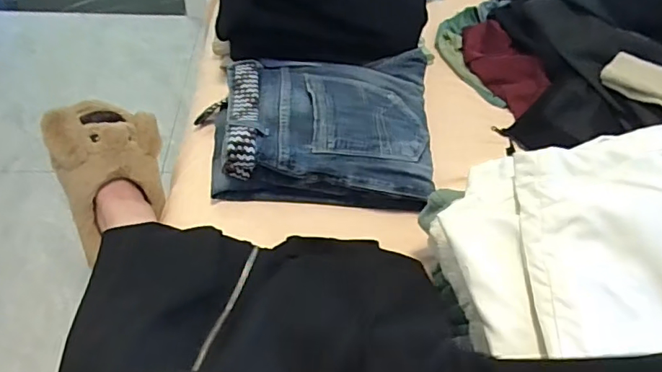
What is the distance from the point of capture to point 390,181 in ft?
2.225

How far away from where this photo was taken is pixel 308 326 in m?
0.438

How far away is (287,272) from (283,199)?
0.683 feet

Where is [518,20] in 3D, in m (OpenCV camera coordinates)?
(0.324, -0.286, 0.880)

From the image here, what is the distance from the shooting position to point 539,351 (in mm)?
434

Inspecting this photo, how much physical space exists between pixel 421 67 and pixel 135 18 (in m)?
1.381

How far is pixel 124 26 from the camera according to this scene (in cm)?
184.0

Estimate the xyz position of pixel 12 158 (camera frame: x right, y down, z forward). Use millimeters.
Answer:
(-913, -80, 1462)

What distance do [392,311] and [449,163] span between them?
15.99 inches

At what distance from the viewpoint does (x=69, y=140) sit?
709 mm

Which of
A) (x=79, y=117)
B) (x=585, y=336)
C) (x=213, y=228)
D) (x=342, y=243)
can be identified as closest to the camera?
(x=585, y=336)

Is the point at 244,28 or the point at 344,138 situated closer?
the point at 344,138

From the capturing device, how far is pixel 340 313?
455mm

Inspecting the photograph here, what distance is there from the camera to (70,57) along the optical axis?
178.0cm

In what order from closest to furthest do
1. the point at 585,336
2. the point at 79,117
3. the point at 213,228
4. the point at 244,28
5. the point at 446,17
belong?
1. the point at 585,336
2. the point at 213,228
3. the point at 79,117
4. the point at 244,28
5. the point at 446,17

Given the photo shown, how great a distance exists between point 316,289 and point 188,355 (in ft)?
0.437

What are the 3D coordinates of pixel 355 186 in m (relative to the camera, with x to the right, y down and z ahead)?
(0.033, 0.000, 0.687)

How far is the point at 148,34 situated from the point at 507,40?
1.403 metres

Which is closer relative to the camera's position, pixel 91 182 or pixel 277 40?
pixel 91 182

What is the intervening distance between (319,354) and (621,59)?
2.150 feet

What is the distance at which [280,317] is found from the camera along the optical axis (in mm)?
438

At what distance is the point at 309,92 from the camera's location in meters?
0.753

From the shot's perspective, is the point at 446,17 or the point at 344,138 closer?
the point at 344,138
